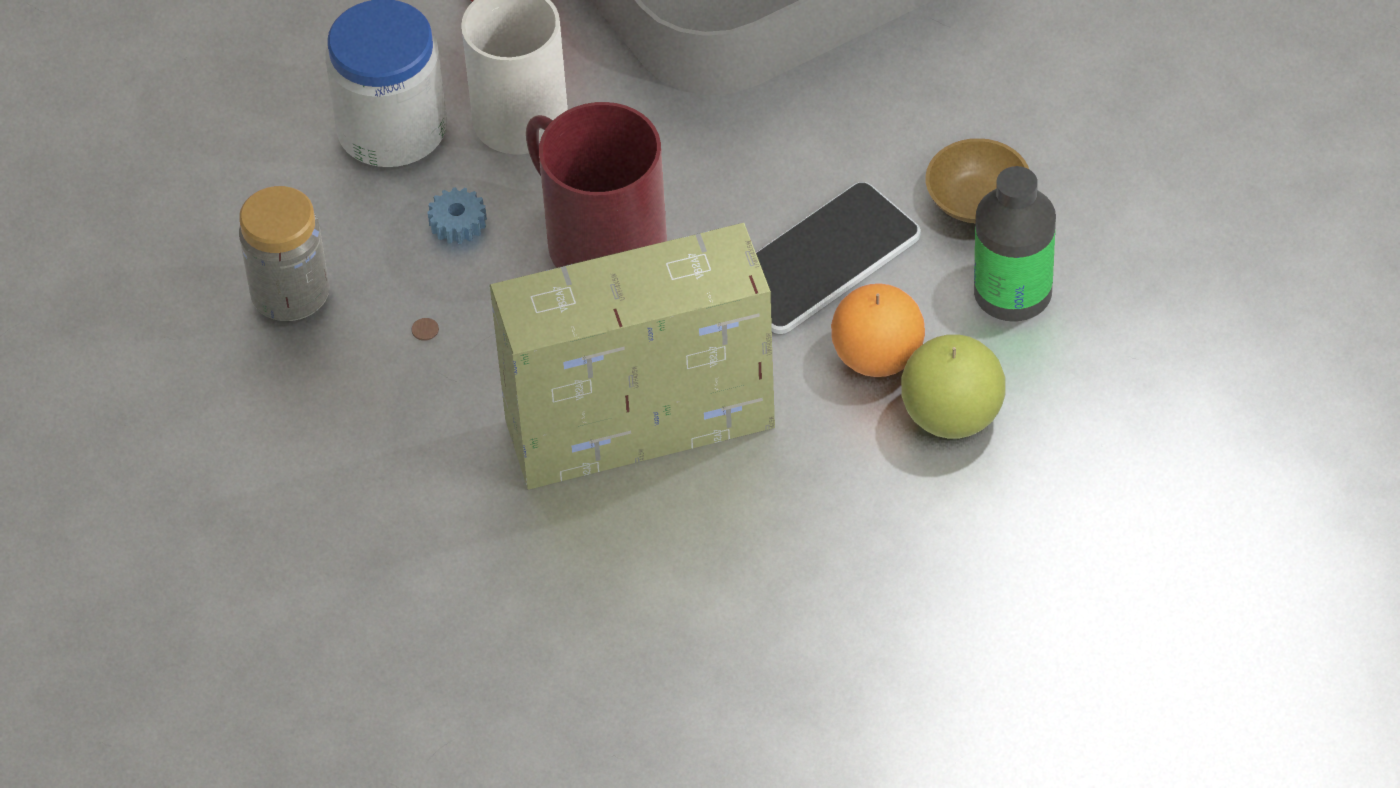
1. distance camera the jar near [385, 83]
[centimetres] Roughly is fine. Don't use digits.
three hundred twenty-nine centimetres
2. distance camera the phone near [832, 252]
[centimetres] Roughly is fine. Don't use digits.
three hundred twenty-nine centimetres
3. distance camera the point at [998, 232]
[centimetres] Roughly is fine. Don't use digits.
three hundred nineteen centimetres
